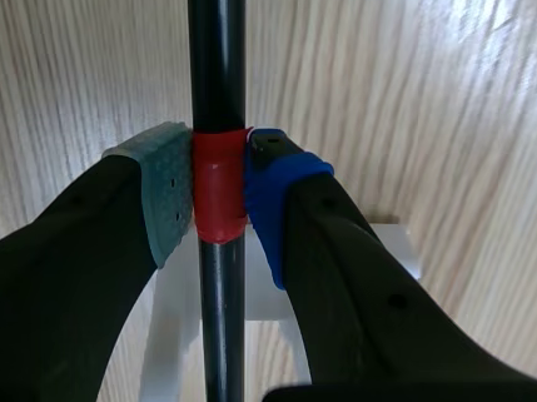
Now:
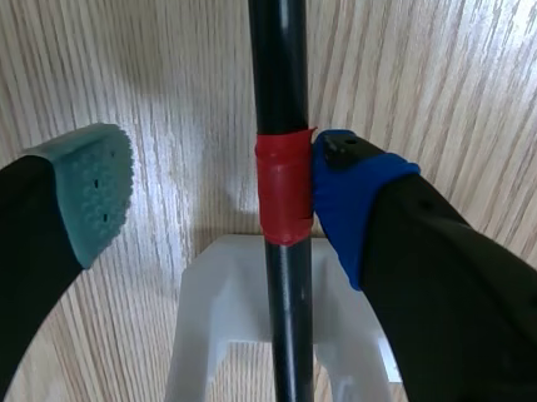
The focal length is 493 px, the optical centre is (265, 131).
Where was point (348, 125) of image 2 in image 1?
[306, 122]
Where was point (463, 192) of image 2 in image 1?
[411, 182]
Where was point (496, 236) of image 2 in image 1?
[441, 221]
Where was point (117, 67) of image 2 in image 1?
[99, 68]
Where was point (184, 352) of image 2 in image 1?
[160, 327]
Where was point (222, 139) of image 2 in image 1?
hidden
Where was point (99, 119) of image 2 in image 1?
[82, 116]
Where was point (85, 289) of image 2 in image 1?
hidden
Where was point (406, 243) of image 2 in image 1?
on the gripper
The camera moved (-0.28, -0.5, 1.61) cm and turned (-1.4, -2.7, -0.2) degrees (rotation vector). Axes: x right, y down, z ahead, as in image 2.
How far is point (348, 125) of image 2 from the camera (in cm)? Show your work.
Match in image 1: (306, 122)
Lens distortion: small
With the camera's turn undone = (306, 122) rotated by (1.4, 2.7, 0.2) degrees = (330, 110)
Shift in x = 330 - 348 = -18 px
Pixels from centre = 330 - 265 = 65 px
Depth = (focal length * move right - pixels from centre * move ahead) / shift = (493 * (-0.28) - 65 * 1.61) / (-18) = (-138.04 - 104.65) / (-18) = -242.69 / (-18) = 13.5 cm
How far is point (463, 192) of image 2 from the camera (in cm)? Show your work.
Match in image 1: (411, 182)
Lens distortion: small
With the camera's turn undone = (411, 182) rotated by (1.4, 2.7, 0.2) degrees = (436, 171)
Shift in x = 436 - 463 = -27 px
Pixels from centre = 436 - 265 = 171 px
Depth = (focal length * move right - pixels from centre * move ahead) / shift = (493 * (-0.28) - 171 * 1.61) / (-27) = (-138.04 - 275.31) / (-27) = -413.35 / (-27) = 15.3 cm
